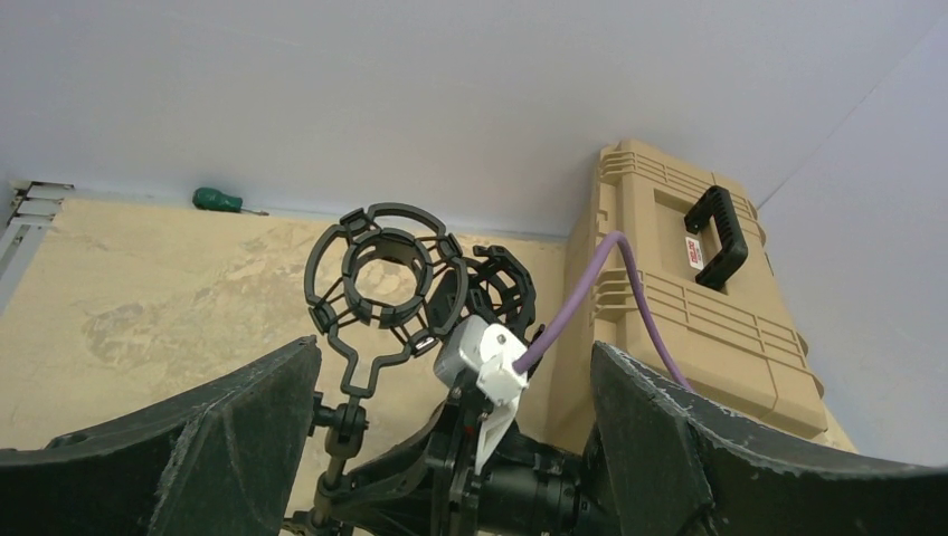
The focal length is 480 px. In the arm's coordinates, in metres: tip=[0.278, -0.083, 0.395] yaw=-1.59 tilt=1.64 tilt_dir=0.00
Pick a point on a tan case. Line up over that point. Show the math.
Tan case: pixel (694, 324)
Where the gripper would land: below the image
Error right in the image ≈ 0.279 m
Error up in the image ≈ 0.209 m
Image right, in the arm's axes = (cos(yaw), sin(yaw)) = (cos(-1.59), sin(-1.59)) = (-0.019, -1.000)
Image up, in the arm's axes = (-sin(yaw), cos(yaw)) = (1.000, -0.019)
Move = error right × image right + error up × image up = 0.279 × (-0.019, -1.000) + 0.209 × (1.000, -0.019) = (0.204, -0.283) m
New position = tip + move = (0.278, -0.083) + (0.204, -0.283) = (0.482, -0.366) m
Length of the move = √(0.204² + (-0.283)²) = 0.349 m
Lined up already (within 0.02 m)? 0.349 ≥ 0.02, so no
